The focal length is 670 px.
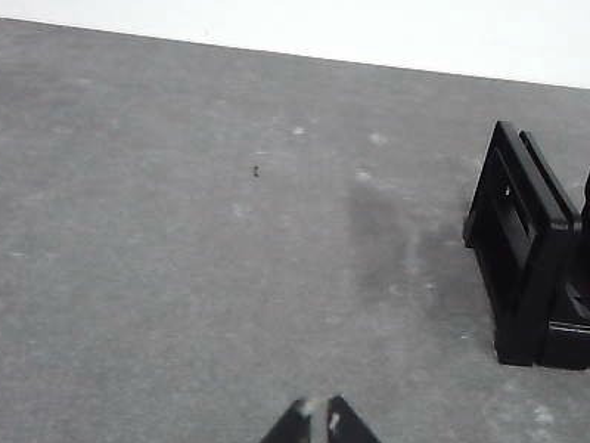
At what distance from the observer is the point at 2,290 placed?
1.083 feet

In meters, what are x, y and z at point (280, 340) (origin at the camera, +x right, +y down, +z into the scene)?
(-0.007, 0.057, 0.316)

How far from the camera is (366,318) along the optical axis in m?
0.338

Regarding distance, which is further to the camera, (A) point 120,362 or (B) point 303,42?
(B) point 303,42

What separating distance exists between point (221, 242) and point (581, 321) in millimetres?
196

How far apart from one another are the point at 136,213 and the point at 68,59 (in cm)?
28.9

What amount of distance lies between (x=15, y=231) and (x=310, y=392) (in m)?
0.195

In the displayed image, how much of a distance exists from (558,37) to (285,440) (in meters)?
0.704

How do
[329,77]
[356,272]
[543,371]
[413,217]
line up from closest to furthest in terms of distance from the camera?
[543,371] < [356,272] < [413,217] < [329,77]

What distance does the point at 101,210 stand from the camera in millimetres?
404

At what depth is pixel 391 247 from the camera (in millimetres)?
401

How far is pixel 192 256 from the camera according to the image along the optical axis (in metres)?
0.371

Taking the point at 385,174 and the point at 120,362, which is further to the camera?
the point at 385,174

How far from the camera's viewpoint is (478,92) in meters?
0.685

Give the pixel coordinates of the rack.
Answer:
(574, 275)

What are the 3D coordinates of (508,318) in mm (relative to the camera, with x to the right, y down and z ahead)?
(103, 47, 320)

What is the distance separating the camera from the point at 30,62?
613mm

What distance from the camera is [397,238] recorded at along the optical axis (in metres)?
0.412
